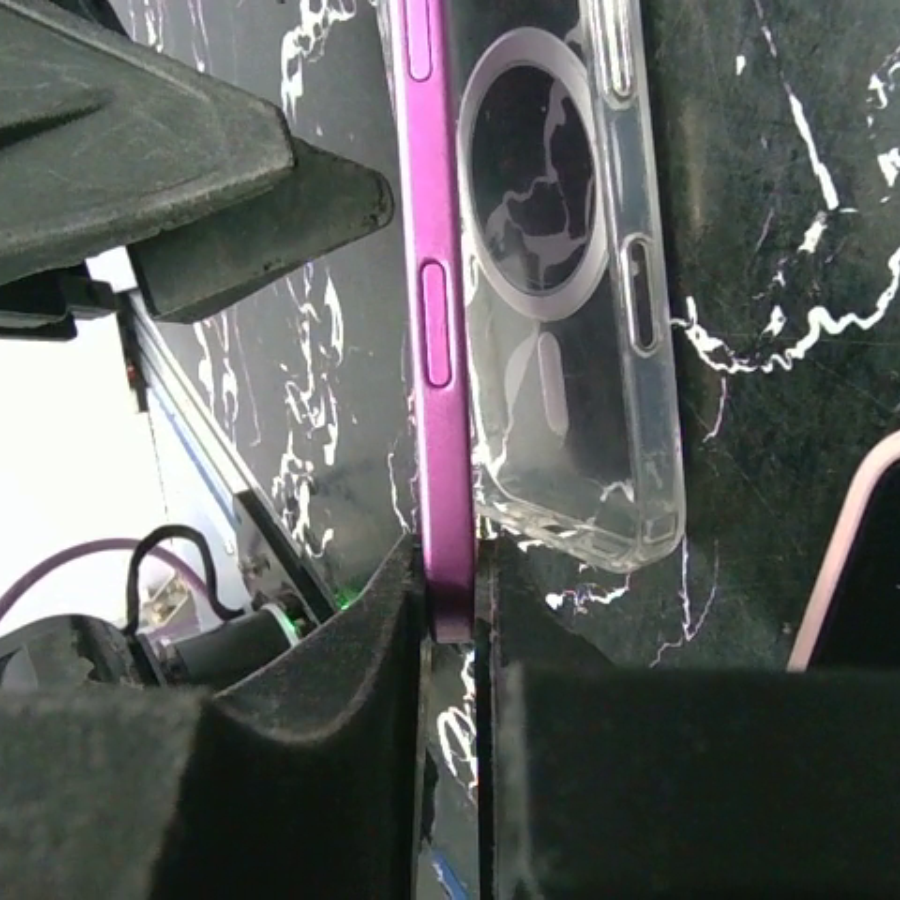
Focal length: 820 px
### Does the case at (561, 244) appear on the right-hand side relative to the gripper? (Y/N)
Y

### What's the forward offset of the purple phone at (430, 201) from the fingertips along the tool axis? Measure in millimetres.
about 18 mm

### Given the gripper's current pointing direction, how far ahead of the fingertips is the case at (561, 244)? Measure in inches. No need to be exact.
about 2 in

